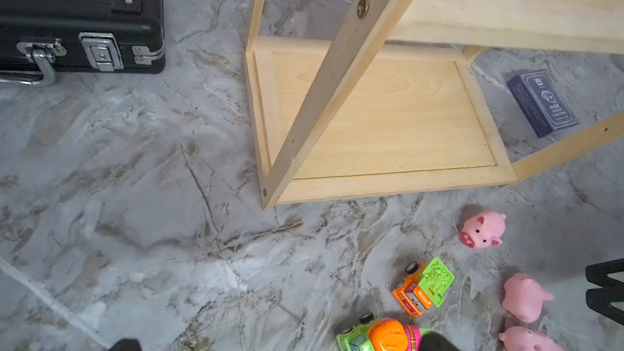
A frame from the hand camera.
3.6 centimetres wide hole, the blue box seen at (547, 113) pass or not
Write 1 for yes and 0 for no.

0

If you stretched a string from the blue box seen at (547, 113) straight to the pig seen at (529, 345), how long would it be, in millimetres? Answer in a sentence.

The pig seen at (529, 345) lies at a distance from the blue box seen at (547, 113) of about 294 millimetres.

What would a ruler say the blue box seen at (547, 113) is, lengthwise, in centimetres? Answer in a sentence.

The length of the blue box seen at (547, 113) is about 8.5 centimetres.

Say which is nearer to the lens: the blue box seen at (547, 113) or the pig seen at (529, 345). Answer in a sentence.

Of the blue box seen at (547, 113) and the pig seen at (529, 345), the shallower in depth is the pig.

